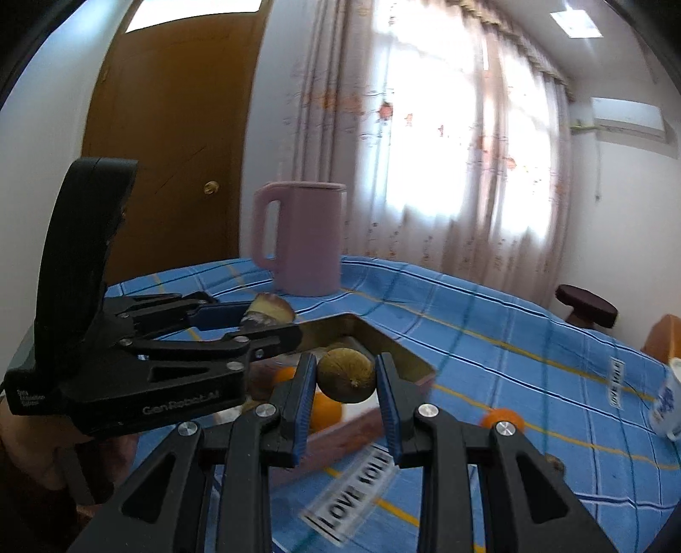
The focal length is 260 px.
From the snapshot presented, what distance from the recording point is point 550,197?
4.999 feet

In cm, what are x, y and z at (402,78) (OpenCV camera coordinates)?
(28.8, -104.3, 92.3)

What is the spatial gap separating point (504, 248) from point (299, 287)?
1.582m

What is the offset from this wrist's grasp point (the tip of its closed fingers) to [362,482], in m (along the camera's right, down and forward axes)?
(0.013, 0.107, 0.031)

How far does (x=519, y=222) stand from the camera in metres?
1.516

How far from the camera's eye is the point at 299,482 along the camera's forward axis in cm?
15.5

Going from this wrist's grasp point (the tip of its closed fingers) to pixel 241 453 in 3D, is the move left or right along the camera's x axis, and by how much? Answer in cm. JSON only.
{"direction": "left", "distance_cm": 2.8}

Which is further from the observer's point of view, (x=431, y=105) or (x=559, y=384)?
(x=431, y=105)

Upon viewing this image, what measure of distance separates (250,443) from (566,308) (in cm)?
246.1

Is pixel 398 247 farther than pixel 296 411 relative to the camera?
Yes

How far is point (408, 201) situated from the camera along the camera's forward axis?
121.6 cm

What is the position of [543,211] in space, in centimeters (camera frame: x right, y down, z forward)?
(159.0, -65.1, 155.5)

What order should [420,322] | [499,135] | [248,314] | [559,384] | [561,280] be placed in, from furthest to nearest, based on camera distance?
1. [561,280]
2. [499,135]
3. [420,322]
4. [559,384]
5. [248,314]

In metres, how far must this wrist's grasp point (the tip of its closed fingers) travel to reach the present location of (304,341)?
0.189

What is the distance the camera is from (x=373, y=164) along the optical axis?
1.060 meters

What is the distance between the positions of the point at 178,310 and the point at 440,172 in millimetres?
1357

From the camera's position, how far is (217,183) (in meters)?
0.950

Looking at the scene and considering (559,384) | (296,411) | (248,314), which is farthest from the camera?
(559,384)

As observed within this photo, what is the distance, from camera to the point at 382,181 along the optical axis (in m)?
1.079

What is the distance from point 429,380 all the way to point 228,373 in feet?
0.600

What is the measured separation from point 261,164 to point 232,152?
0.519 feet

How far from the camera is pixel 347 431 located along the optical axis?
6.70 inches

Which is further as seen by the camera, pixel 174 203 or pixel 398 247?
pixel 398 247

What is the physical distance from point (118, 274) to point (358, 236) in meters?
1.086

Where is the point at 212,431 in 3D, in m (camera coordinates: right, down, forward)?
(-0.042, 0.044, 0.068)

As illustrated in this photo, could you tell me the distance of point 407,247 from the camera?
129.4 cm

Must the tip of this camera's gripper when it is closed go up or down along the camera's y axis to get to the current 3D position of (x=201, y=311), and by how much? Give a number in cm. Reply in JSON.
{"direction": "up", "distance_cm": 2.4}
